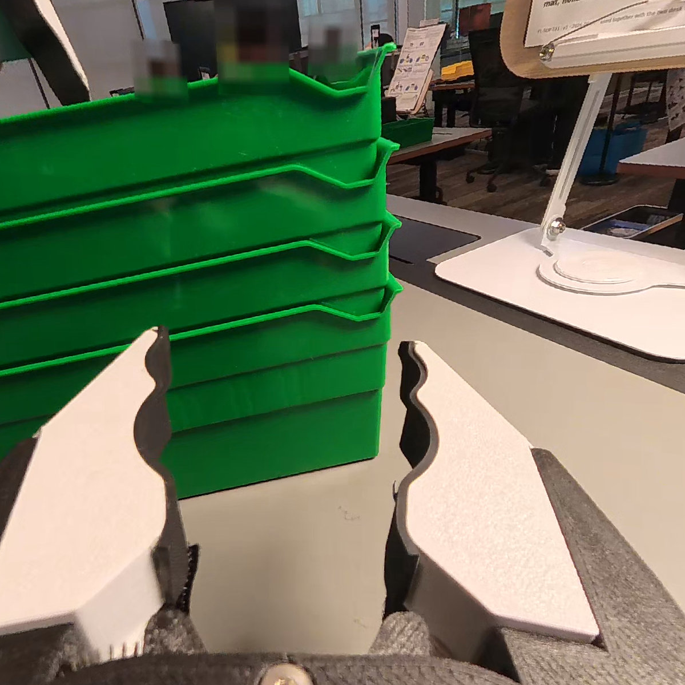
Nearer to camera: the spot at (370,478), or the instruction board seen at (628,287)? The spot at (370,478) is closer.
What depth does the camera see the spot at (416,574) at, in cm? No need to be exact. Around 7 cm.
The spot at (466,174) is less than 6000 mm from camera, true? Yep
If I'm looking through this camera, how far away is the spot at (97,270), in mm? It's about 157 mm away.
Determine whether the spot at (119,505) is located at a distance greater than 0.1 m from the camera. Nope
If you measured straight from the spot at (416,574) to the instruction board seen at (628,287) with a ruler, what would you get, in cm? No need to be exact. Around 38 cm.
